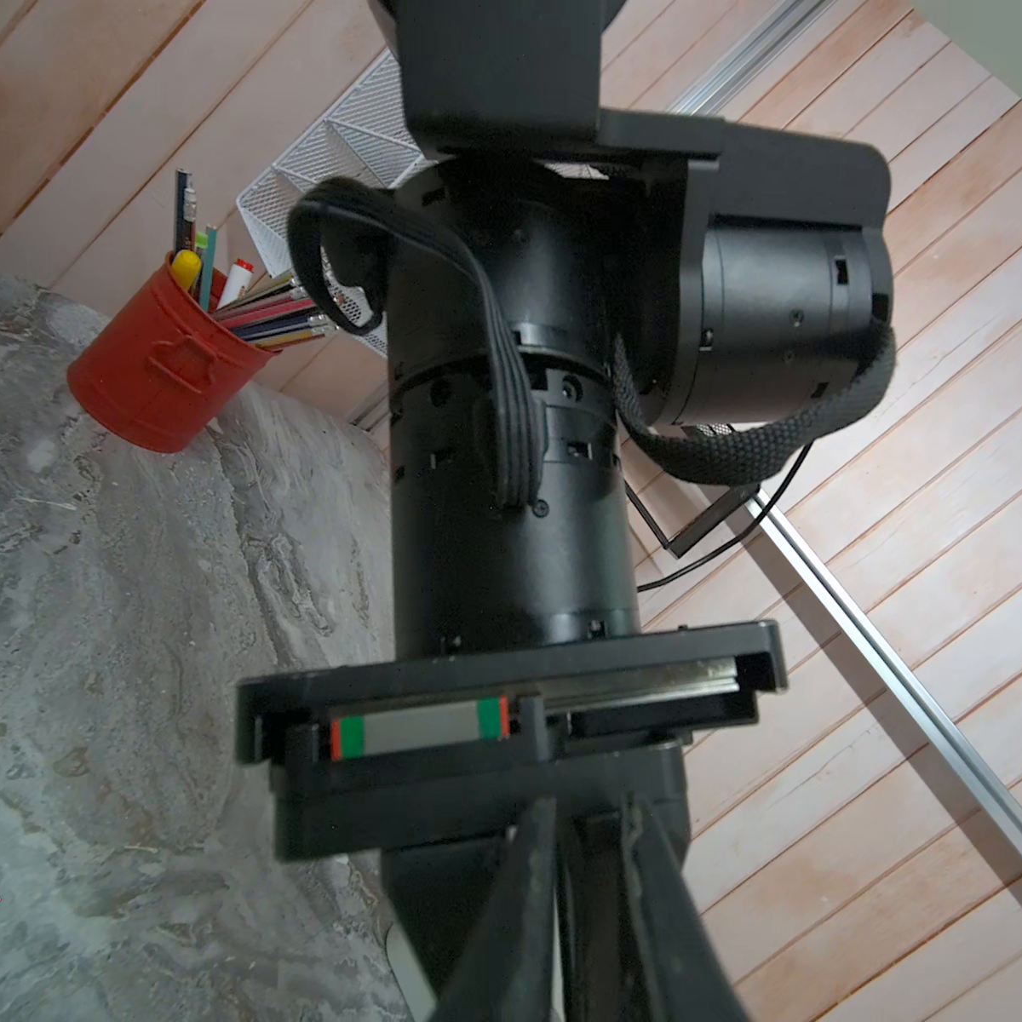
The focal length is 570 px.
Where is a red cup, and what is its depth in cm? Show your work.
Pixel: (162, 367)
Edge pixels: (108, 430), (210, 316)
Apparent span = sqrt((210 - 108)**2 + (430 - 316)**2) = 153 px
True span ~ 11.5 cm
Depth = focal length * true span / apparent span = 570 * 11.5 / 153 = 42.8 cm
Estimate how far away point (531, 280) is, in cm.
13.7
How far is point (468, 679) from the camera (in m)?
0.11
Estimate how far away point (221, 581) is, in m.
0.43
